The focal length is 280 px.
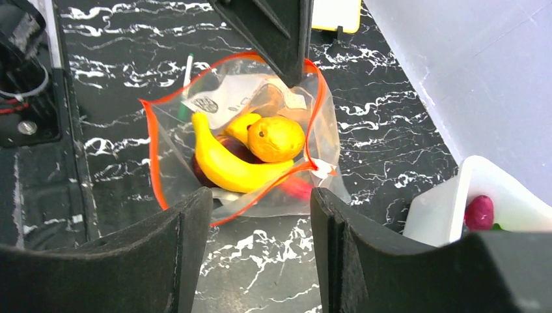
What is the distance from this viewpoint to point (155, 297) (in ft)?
0.250

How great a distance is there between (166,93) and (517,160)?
26.63 inches

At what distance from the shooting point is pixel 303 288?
0.417m

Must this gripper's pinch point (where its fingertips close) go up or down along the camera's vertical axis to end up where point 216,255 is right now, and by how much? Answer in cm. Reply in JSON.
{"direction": "down", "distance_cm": 11.8}

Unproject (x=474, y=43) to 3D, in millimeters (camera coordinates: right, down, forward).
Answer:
(412, -240, 578)

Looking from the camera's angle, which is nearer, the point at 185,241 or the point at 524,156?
the point at 185,241

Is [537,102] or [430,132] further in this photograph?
[430,132]

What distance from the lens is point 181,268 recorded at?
97 millimetres

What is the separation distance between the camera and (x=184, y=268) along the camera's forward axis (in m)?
0.101

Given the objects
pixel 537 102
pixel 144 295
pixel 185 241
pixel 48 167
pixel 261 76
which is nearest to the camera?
pixel 144 295

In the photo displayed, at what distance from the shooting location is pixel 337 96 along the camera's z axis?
59.5cm

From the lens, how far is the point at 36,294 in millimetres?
42

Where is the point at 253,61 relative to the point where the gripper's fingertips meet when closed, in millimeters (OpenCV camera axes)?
(-9, -93, 70)

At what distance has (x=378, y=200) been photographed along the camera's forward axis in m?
0.523

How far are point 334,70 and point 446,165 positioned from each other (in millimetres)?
327

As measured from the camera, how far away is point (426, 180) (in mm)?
583

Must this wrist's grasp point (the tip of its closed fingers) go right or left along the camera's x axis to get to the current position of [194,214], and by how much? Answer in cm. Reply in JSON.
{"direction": "left", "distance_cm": 2.5}

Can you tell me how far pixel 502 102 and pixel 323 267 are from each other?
63.7cm

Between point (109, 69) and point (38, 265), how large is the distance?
1.655ft

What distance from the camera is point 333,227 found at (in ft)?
0.312

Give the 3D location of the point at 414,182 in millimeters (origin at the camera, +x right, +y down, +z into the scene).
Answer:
(280, 48, 570)

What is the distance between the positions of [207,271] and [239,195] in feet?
0.485

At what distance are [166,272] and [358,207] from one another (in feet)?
1.515

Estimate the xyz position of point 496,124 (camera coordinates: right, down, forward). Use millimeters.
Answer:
(452, -71, 573)

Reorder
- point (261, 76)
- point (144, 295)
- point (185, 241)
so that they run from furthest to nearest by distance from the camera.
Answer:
point (261, 76), point (185, 241), point (144, 295)

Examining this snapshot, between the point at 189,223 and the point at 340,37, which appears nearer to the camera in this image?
the point at 189,223

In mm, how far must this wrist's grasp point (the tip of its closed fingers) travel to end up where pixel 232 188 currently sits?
150
